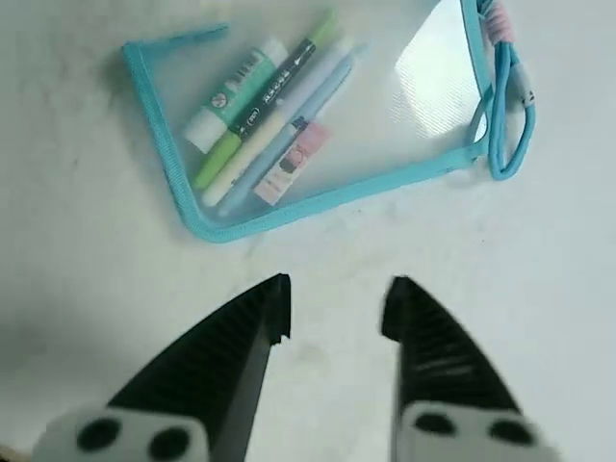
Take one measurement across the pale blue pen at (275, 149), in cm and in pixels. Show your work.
Real size: about 14.3 cm
Edge pixels: (222, 214), (360, 47)
Size in pixels = sqrt((360 - 222)^2 + (214 - 47)^2) = 217 px
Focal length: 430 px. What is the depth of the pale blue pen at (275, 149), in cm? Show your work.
Distance = focal length * real size / size in pixels = 430 * 14.3 / 217 = 28.3 cm
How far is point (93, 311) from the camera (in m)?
0.269
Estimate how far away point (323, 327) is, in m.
0.294
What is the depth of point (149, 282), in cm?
27.4
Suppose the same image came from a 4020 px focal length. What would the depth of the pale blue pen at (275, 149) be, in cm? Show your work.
Distance = focal length * real size / size in pixels = 4020 * 14.3 / 217 = 264.9 cm
